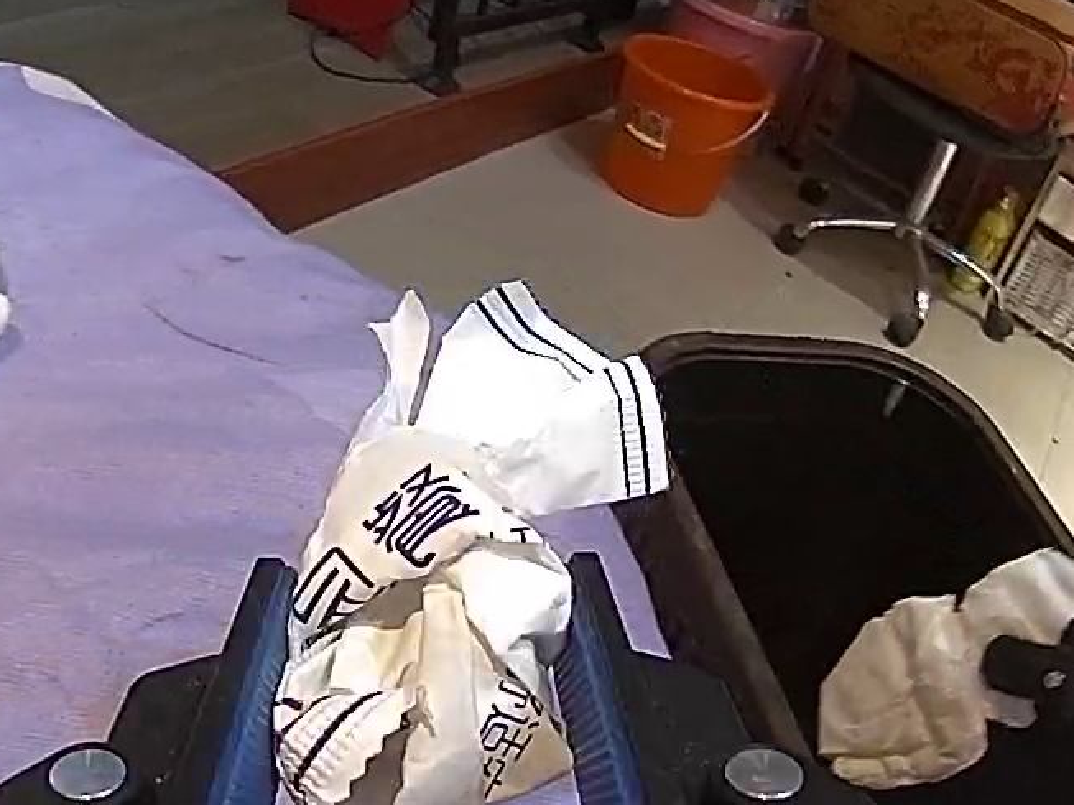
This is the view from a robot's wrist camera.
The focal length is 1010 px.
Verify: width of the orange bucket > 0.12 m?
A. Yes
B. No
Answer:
A
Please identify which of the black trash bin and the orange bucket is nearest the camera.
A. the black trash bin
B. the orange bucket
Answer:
A
